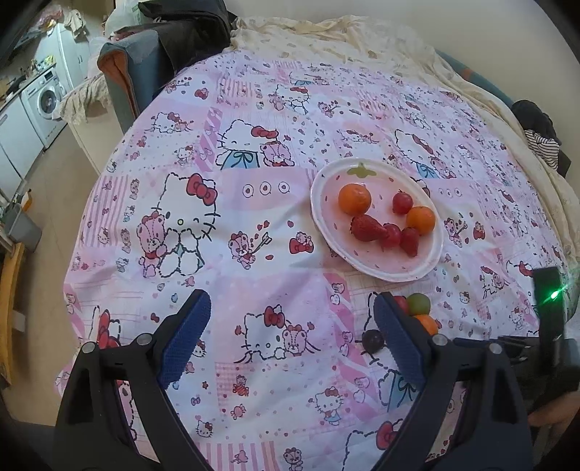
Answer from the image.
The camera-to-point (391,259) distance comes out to 0.262 m.
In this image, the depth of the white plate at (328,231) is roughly 0.253 m.
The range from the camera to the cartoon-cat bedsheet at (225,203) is 0.255 m.
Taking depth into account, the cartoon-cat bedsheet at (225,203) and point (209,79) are 0.313 m apart.
